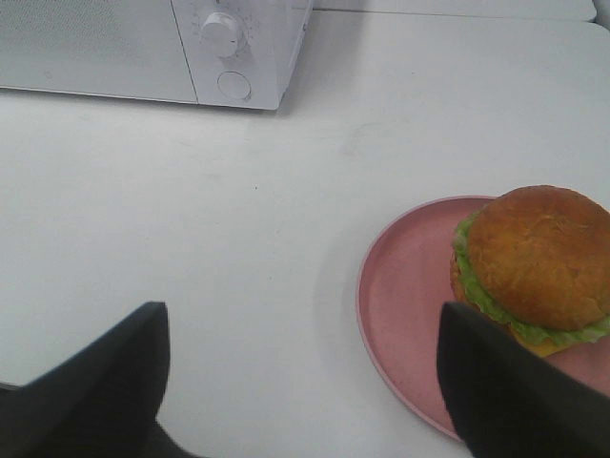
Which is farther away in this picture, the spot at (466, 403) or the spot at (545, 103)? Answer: spot at (545, 103)
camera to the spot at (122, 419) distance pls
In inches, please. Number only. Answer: 3.6
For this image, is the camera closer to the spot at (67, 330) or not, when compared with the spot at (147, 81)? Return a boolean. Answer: True
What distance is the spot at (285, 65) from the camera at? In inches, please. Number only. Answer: 20.4
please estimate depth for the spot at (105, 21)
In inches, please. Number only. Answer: 18.5
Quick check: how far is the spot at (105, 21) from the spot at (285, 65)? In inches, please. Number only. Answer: 7.2
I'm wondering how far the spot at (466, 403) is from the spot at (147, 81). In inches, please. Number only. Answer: 19.6
